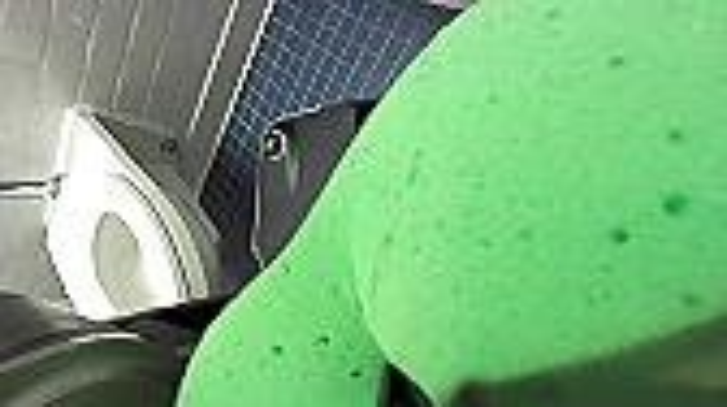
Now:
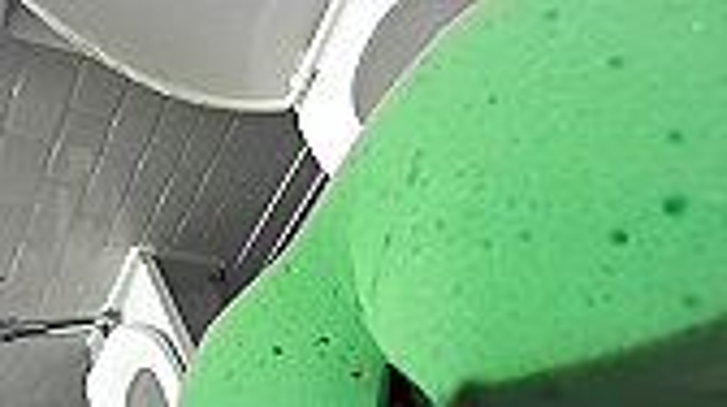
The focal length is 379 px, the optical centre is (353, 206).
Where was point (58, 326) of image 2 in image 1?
[7, 188]
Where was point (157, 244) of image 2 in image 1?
[96, 106]
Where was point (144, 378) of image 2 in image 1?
[110, 222]
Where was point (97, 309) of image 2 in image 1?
[45, 175]
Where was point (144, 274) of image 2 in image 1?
[90, 131]
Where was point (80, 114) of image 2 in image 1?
out of view
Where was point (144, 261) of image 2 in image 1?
[86, 120]
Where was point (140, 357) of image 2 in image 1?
[98, 203]
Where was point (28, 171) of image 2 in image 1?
out of view
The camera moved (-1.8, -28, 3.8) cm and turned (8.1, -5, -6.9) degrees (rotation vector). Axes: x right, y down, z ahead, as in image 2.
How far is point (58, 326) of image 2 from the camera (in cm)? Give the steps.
In image 1: (7, 188)
Lens distortion: small
Corrected for the turn = (7, 188) rotated by (-8.1, 5, 6.9) degrees = (66, 204)
Shift in y = 204 - 326 = -122 px
Pixels from centre = 204 - 206 = -2 px
Depth = (focal length · move down - pixels from centre · move ahead) / shift = (379 · (-28) - (-2) · 3.8) / (-122) = (-10612 - (-7.6)) / (-122) = -10604.4 / (-122) = 86.9 cm
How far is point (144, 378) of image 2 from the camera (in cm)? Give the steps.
In image 1: (110, 222)
Lens distortion: small
Corrected for the turn = (110, 222) rotated by (-8.1, 5, 6.9) degrees = (149, 248)
Shift in y = 248 - 378 = -130 px
Pixels from centre = 248 - 206 = 42 px
Depth = (focal length · move down - pixels from centre · move ahead) / shift = (379 · (-28) - 42 · 3.8) / (-130) = (-10612 - 159.6) / (-130) = -10771.6 / (-130) = 82.9 cm
